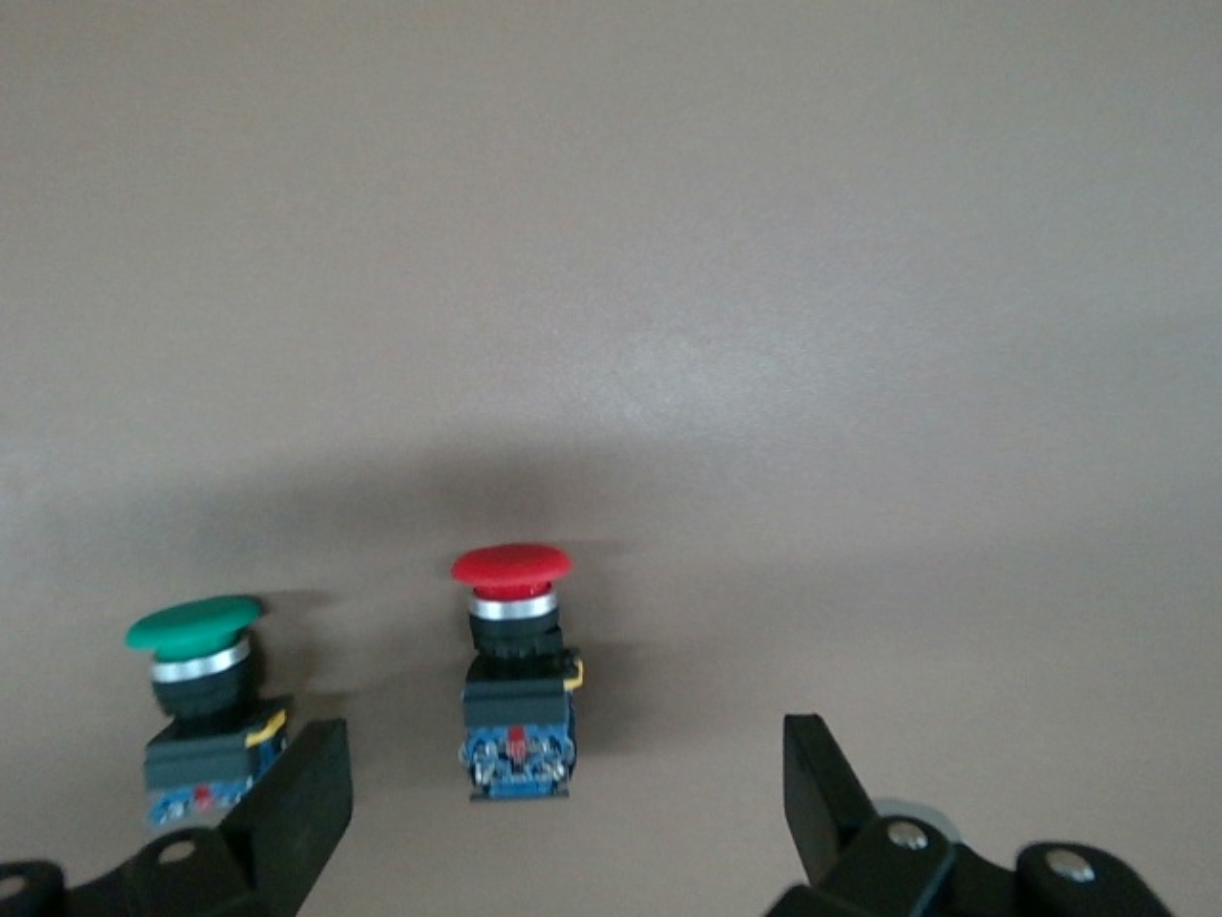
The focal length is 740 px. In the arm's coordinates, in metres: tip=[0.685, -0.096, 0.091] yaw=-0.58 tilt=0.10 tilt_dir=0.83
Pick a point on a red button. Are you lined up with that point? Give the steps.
Red button: pixel (514, 675)
Where the gripper would land: (578, 623)
Offset right in the picture ~ -0.020 m
Offset up in the picture ~ -0.011 m
Picture right, in the arm's axes = (cos(yaw), sin(yaw)) = (cos(-0.58), sin(-0.58)) = (0.836, -0.548)
Picture up, in the arm's axes = (-sin(yaw), cos(yaw)) = (0.548, 0.836)
Move = offset right * picture right + offset up * picture up = -0.020 * (0.836, -0.548) + (-0.011) * (0.548, 0.836) = (-0.023, 0.002) m
Target = tip + move = (0.685, -0.096) + (-0.023, 0.002) = (0.662, -0.094) m
Length of the move = sqrt((-0.023)**2 + 0.002**2) = 0.023 m
Lined up (within 0.02 m)? 0.023 >= 0.02, so no
